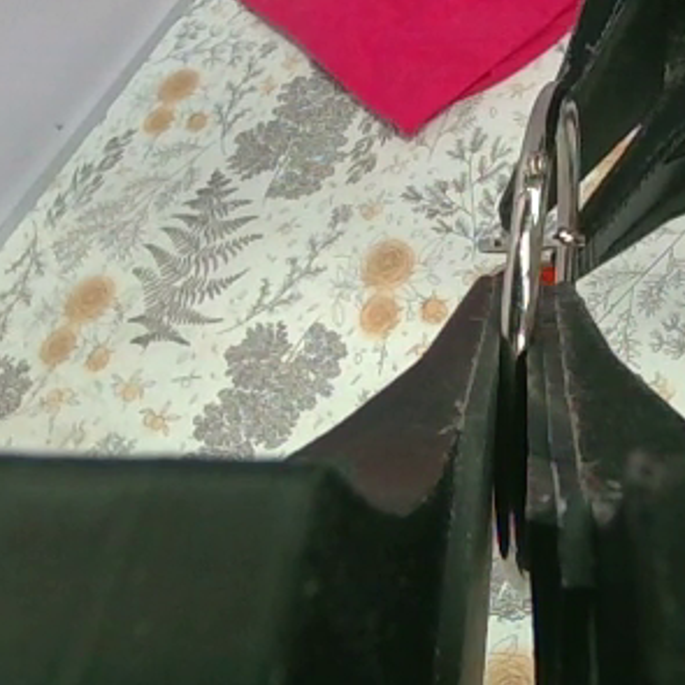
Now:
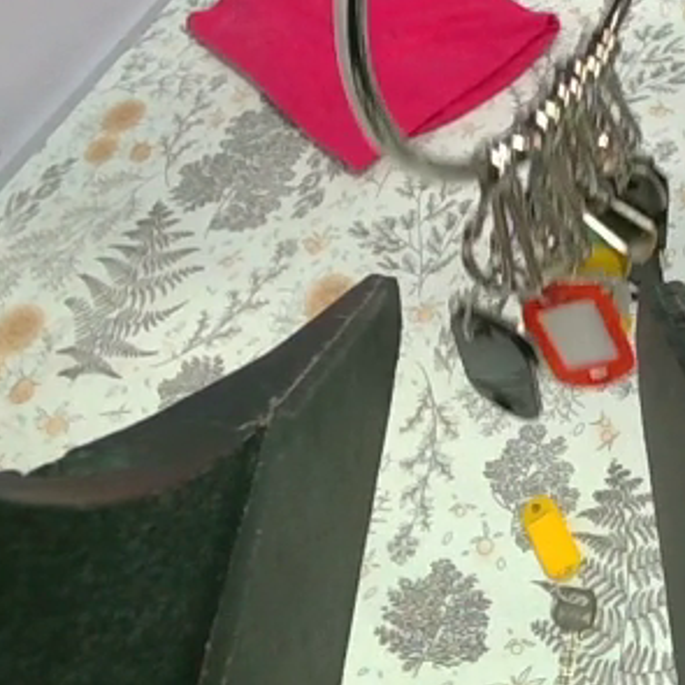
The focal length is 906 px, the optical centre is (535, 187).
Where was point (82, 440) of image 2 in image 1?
[157, 407]
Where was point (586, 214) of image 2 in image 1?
moved
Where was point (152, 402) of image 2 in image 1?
[220, 369]
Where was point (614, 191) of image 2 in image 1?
moved
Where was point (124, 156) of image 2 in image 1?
[181, 126]
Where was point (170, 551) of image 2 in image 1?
on the gripper
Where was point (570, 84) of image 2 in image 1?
moved
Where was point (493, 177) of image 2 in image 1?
moved
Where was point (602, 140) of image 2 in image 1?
moved
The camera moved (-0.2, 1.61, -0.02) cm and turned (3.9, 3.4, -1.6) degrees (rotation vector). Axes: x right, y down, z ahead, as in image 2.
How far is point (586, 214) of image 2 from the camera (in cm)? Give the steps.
Same point in image 1: it moved, so can't triangulate
Depth by eye ≈ 19.8 cm
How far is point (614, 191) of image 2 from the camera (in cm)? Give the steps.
Same point in image 1: it moved, so can't triangulate
Depth by eye ≈ 20.3 cm
